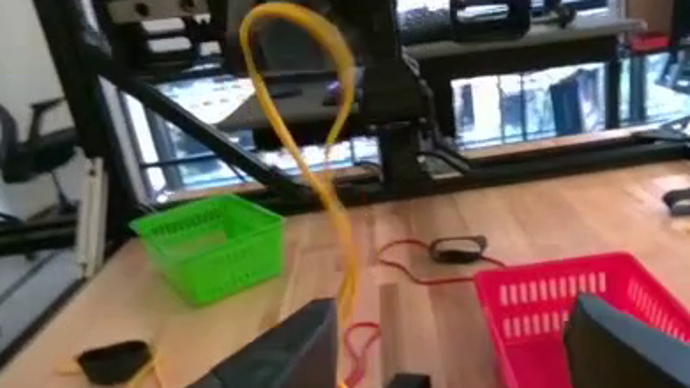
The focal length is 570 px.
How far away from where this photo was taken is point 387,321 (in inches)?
18.11

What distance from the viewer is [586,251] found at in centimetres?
51.4

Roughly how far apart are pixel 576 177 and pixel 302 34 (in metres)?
0.595

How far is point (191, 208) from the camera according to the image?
67.0 centimetres

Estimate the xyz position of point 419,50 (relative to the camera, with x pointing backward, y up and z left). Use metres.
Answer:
(-1.032, 0.256, -0.135)

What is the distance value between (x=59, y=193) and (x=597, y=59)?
3.564 metres

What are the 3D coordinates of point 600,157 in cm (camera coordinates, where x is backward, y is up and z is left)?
(-72.0, 4.8, -33.4)

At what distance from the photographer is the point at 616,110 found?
111.57 inches

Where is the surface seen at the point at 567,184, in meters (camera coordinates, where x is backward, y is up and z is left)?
(-0.690, 0.012, -0.277)

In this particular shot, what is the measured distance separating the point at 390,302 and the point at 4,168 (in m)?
3.553

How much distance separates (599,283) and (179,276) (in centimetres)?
35.9

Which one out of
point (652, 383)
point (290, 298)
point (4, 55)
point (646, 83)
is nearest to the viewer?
point (652, 383)

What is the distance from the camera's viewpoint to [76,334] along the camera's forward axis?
53.5 centimetres

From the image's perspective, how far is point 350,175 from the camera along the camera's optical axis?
804mm

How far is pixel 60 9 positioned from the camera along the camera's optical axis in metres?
0.673

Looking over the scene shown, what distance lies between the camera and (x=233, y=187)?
0.854 metres

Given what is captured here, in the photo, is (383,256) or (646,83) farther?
(646,83)

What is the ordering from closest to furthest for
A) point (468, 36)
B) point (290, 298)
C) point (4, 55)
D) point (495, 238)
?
point (468, 36)
point (290, 298)
point (495, 238)
point (4, 55)

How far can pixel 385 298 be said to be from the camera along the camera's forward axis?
498 mm

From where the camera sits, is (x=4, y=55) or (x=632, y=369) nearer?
(x=632, y=369)

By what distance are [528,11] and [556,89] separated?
3.285m

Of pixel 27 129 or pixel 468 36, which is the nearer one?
pixel 468 36

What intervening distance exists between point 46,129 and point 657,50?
11.084 ft
